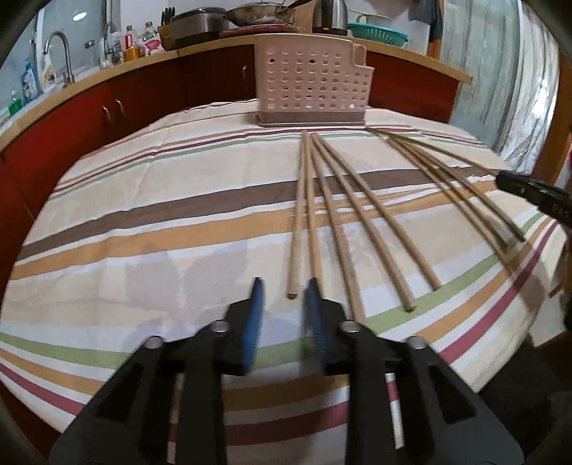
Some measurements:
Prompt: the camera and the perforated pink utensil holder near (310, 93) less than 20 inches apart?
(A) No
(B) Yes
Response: (B)

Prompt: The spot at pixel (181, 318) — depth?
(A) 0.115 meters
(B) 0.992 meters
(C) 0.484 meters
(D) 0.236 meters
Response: (A)

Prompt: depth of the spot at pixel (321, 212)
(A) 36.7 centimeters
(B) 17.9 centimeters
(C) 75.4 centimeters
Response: (B)

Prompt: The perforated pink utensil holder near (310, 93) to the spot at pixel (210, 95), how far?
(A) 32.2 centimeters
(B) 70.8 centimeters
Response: (B)

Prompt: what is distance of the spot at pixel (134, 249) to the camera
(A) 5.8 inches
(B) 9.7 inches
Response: (A)

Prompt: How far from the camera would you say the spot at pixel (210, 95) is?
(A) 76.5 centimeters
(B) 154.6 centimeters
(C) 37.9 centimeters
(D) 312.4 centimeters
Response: (A)

